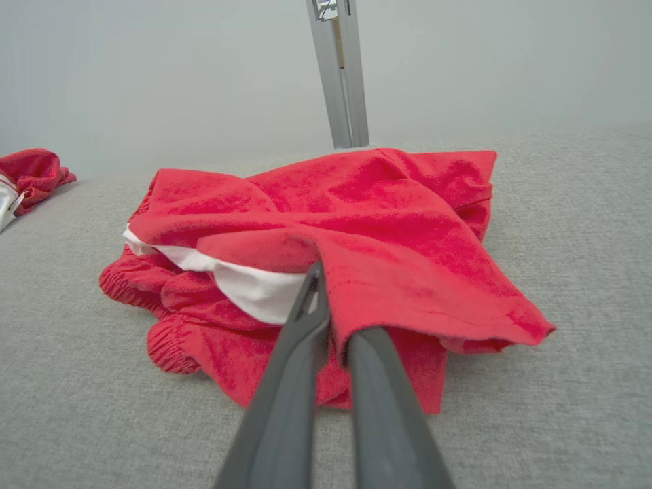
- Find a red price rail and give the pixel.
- I don't see a red price rail.
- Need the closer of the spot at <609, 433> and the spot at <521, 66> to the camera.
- The spot at <609, 433> is nearer.
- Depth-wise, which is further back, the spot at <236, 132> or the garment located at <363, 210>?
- I'd go with the spot at <236, 132>.
